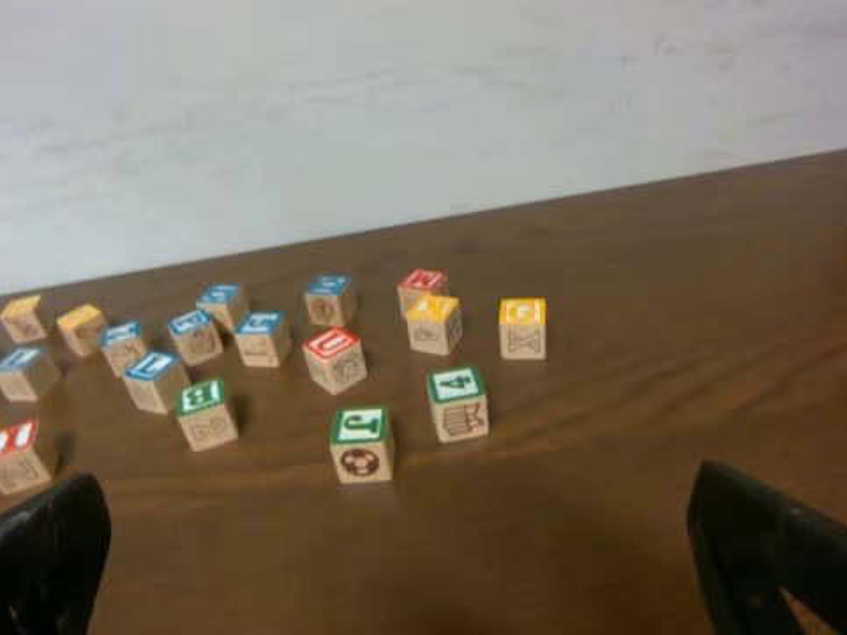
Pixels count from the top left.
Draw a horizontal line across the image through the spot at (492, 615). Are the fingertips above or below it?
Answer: above
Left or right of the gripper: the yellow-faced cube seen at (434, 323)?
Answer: right
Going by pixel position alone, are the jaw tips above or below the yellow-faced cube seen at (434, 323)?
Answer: below
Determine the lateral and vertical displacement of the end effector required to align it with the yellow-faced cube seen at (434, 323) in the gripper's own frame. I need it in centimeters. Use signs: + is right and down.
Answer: [3.1, 10.0]
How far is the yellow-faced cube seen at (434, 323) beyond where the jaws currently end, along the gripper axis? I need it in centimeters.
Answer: 28.7
